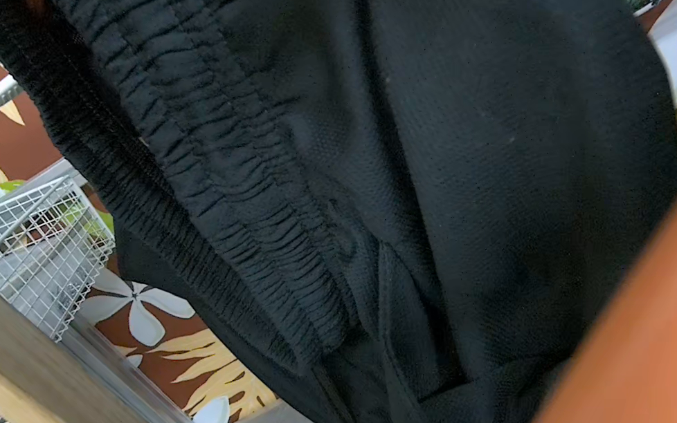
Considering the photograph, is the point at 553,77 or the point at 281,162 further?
the point at 281,162

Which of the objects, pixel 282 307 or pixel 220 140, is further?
pixel 282 307

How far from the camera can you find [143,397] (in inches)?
25.03

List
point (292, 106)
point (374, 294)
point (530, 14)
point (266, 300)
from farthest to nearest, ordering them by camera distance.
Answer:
point (266, 300)
point (374, 294)
point (292, 106)
point (530, 14)

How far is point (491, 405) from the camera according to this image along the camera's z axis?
0.536 ft

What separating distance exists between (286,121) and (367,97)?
33mm

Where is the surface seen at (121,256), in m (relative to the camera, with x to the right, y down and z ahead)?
(-0.155, 0.031, 0.339)

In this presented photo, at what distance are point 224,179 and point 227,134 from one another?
0.047 ft

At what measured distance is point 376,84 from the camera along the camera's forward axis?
12.6 centimetres

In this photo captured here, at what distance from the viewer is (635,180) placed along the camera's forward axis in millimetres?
101

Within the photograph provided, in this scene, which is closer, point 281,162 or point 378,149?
point 378,149

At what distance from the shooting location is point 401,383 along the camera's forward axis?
155 mm

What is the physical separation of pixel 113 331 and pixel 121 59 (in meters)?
0.56

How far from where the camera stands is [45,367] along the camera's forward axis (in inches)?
10.00

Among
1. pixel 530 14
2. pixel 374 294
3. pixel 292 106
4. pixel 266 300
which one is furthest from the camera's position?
pixel 266 300

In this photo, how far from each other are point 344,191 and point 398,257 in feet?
0.09

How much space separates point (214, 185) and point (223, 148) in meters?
0.01

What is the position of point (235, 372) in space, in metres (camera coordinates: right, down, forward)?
(-0.148, 0.221, 0.670)

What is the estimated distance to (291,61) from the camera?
5.37 inches

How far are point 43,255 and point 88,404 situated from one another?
19.6 centimetres

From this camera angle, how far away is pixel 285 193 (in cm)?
16.7

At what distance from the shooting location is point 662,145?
0.10m

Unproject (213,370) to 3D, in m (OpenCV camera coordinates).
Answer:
(-0.179, 0.216, 0.664)
